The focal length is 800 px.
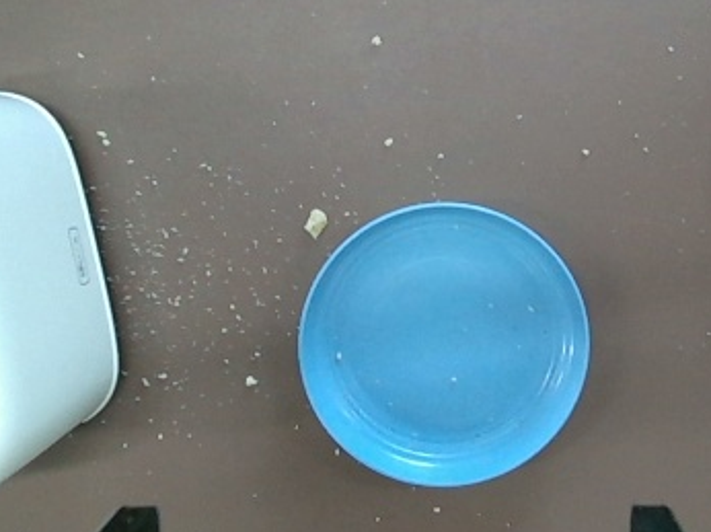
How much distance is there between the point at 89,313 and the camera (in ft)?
1.745

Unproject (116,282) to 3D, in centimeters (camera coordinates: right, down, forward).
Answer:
(-16.4, 1.0, 57.6)

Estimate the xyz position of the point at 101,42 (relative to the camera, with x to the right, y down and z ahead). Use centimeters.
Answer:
(-17.0, -15.2, 55.2)

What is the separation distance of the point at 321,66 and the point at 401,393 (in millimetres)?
234

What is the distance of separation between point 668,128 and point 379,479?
32.4 cm

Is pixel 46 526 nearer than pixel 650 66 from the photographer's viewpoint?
No

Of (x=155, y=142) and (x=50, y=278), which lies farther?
(x=155, y=142)

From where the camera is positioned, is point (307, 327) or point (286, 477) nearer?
point (307, 327)

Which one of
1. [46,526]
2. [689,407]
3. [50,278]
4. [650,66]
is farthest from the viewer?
[46,526]

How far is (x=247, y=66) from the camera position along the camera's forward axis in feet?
1.794

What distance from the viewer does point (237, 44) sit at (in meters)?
0.545

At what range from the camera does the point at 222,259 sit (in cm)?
56.8

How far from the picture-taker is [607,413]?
1.850ft

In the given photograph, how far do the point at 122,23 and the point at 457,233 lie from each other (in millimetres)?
267

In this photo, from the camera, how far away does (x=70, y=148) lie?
0.563 metres

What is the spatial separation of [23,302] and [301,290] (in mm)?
181

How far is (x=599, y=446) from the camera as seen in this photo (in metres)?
0.568

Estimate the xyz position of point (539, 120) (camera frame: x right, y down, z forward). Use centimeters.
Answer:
(12.7, -10.1, 53.6)

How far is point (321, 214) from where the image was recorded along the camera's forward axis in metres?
0.558

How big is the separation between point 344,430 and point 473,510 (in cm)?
11.6

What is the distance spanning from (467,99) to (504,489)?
28.2 centimetres

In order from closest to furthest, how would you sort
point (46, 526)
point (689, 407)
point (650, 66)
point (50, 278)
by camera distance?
point (50, 278) < point (650, 66) < point (689, 407) < point (46, 526)

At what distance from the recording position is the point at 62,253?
20.09 inches
